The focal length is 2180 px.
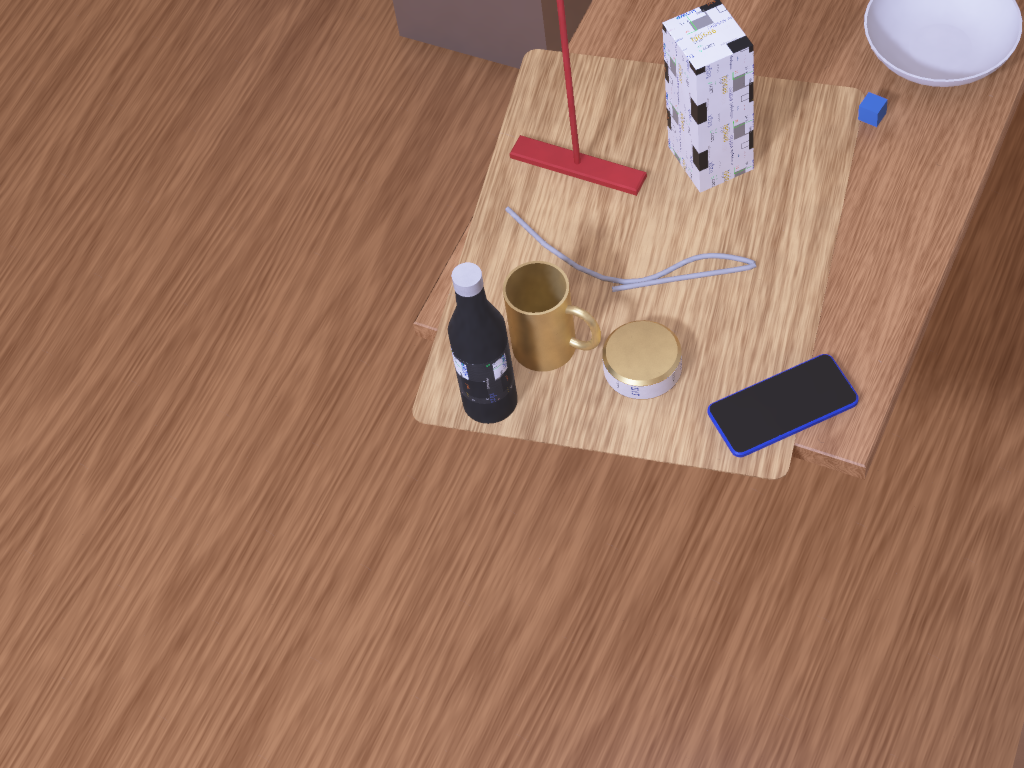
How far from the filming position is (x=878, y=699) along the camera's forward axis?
2857 mm

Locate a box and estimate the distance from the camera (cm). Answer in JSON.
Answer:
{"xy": [709, 94], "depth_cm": 235.1}

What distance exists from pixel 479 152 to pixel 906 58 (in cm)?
100.8

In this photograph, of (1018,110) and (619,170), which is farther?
(1018,110)

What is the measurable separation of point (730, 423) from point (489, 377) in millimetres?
261

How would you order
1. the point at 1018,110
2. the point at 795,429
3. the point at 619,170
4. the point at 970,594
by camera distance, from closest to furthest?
the point at 795,429
the point at 619,170
the point at 970,594
the point at 1018,110

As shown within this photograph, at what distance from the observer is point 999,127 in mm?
2498

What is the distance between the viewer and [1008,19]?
2.548 m

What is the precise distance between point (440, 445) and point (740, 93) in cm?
93.1

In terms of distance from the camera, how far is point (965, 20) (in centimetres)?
258.4

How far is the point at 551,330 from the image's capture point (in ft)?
7.576

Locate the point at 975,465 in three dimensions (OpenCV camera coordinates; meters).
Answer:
(0.646, 0.114, 3.035)

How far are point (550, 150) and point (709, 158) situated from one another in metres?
0.196

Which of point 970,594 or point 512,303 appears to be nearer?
point 512,303

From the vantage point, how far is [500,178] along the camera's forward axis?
2.523 m

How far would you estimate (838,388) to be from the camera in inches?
91.07

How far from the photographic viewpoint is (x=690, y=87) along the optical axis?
2352 millimetres

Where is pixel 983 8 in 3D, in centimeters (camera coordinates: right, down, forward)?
(55.8, -44.4, 257.6)
